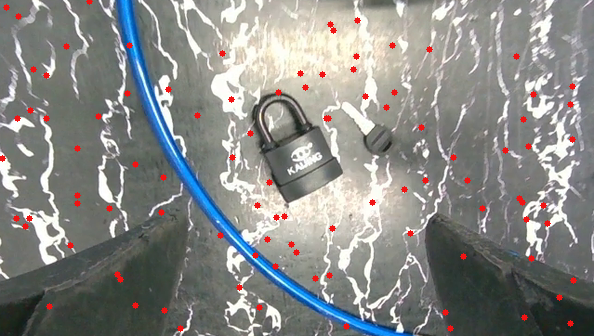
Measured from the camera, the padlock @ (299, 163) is 339 mm away.
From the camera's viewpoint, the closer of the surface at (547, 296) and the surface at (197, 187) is the surface at (547, 296).
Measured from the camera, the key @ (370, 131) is 369 mm away.
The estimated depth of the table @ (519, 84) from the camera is 396 mm.
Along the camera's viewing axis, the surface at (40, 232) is 334 mm out.
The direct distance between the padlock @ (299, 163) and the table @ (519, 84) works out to 243 mm.
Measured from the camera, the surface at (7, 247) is 332 mm away.
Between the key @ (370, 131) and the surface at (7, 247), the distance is 321 mm.
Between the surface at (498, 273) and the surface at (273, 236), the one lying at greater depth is the surface at (273, 236).
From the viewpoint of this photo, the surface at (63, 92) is 317 mm away.
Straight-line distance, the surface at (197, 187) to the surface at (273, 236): 85 mm.
